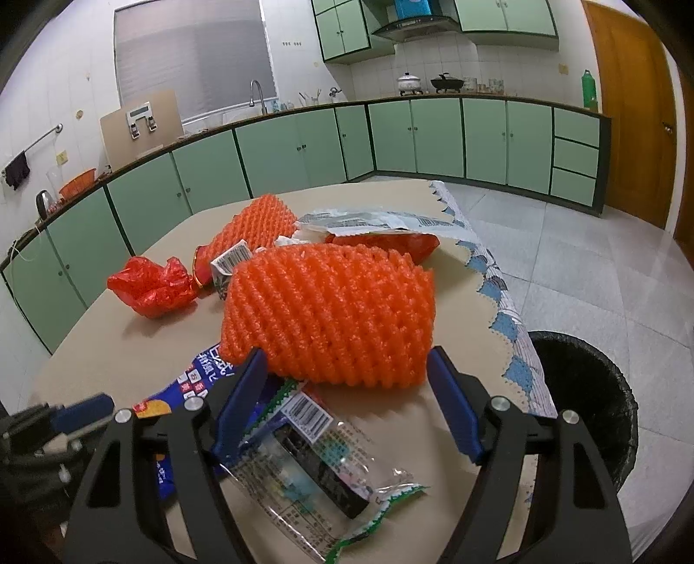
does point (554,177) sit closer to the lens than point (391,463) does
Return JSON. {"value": false}
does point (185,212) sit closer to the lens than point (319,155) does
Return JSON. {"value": true}
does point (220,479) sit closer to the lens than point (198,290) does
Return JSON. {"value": true}
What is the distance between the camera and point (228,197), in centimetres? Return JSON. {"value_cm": 149}
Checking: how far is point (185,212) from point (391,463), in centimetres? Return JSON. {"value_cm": 164}
